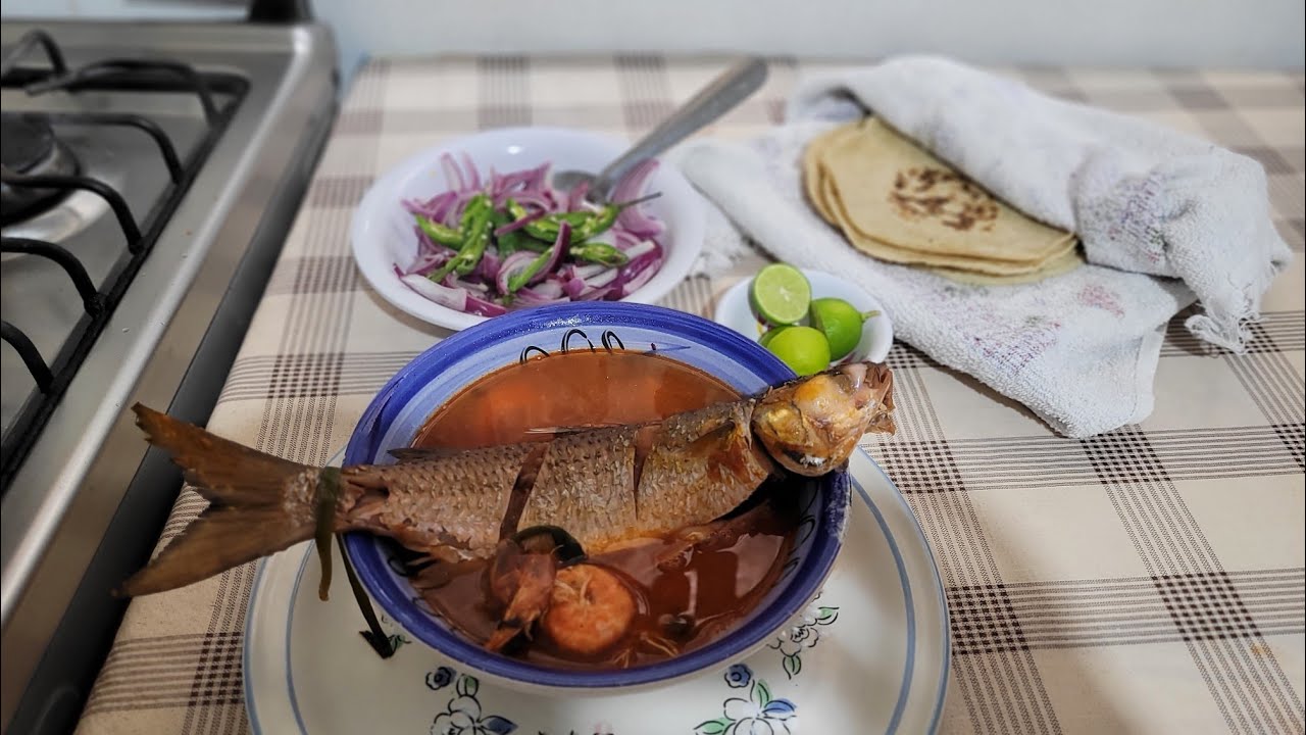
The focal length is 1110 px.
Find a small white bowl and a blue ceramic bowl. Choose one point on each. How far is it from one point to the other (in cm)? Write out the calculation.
Small white bowl: at (507, 156), depth ≈ 59.2 cm
Blue ceramic bowl: at (584, 334), depth ≈ 41.8 cm
Gap in the image plane ≈ 11.3 cm
Depth gap = 59.2 − 41.8 = 17.4 cm
Total distance = √(gap in the image plane² + depth gap²) = √(11.3² + 17.4²) = 20.7 cm
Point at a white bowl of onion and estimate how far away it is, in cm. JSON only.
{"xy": [541, 260], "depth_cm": 53.1}
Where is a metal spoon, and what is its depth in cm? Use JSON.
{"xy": [674, 127], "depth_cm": 58.0}
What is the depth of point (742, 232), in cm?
57.4
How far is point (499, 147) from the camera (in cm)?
59.1
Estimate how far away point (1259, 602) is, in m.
0.424
